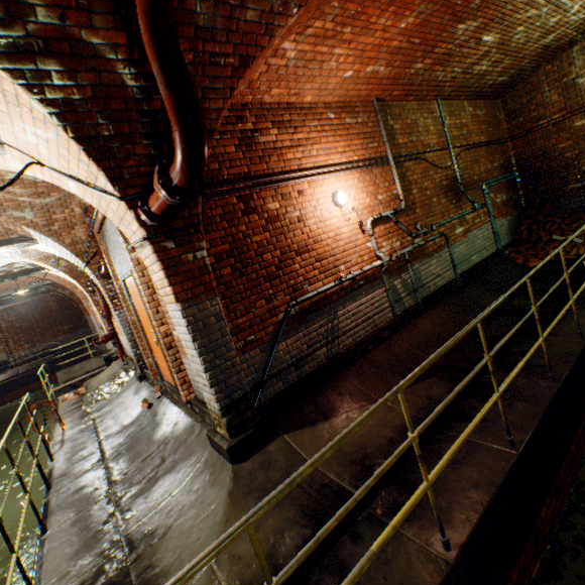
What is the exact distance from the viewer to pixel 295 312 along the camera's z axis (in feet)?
14.8

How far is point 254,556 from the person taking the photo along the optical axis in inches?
108

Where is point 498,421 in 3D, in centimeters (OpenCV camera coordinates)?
(220, 137, 350)

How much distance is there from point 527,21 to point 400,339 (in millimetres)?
5773

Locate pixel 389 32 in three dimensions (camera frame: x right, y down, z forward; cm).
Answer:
(130, -346, 422)

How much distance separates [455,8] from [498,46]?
2.48 metres

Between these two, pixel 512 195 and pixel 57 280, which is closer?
pixel 512 195

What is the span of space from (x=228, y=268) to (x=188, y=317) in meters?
0.83

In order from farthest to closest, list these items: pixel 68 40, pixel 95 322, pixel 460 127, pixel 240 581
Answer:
1. pixel 95 322
2. pixel 460 127
3. pixel 240 581
4. pixel 68 40

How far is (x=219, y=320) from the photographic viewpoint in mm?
3672

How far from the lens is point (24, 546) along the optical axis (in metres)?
12.6

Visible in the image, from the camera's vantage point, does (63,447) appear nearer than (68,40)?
No

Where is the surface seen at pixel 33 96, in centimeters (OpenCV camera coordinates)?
(-188, -143, 230)

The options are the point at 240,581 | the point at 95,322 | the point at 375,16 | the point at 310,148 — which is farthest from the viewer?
the point at 95,322

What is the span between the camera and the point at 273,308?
4326 mm

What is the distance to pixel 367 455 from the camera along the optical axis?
11.3 feet

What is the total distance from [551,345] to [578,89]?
722 cm

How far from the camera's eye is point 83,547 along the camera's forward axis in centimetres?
369

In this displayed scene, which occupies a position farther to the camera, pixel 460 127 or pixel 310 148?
pixel 460 127

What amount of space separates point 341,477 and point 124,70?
4130 mm

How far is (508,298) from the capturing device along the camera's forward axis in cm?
632

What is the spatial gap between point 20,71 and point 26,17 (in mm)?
331

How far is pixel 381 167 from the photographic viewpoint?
229 inches
